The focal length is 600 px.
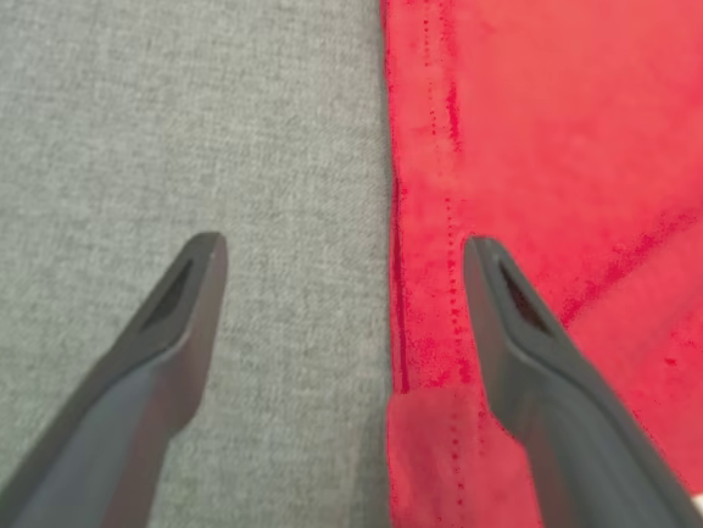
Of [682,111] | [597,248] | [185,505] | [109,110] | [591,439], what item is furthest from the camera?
[682,111]

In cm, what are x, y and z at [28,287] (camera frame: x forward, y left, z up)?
(11.8, 6.5, -0.5)

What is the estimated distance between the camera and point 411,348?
0.434 ft

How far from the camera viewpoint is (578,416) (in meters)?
0.074

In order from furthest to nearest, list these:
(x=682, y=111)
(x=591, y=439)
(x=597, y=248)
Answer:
(x=682, y=111), (x=597, y=248), (x=591, y=439)

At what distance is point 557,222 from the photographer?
157 mm

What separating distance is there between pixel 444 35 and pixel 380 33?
18 millimetres

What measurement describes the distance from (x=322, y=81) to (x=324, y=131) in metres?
0.016

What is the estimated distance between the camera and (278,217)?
5.40 inches

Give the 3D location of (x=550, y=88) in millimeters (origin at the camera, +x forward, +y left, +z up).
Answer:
(175, -58, 52)

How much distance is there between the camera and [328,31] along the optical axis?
16.2cm

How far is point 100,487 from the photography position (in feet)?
0.218

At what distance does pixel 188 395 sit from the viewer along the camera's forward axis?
0.281ft

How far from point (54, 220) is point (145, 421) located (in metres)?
0.068

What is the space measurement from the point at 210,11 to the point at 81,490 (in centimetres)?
12.9

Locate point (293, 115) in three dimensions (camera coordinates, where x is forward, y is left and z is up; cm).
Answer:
(14.8, 1.5, 3.8)

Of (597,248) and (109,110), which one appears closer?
(109,110)

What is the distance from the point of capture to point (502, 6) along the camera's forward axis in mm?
182

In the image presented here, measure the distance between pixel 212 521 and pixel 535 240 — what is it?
0.099m

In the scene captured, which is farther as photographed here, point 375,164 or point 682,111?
point 682,111

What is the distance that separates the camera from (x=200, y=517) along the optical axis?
0.373ft

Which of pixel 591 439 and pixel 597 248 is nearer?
pixel 591 439

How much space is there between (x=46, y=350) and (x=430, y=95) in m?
0.111
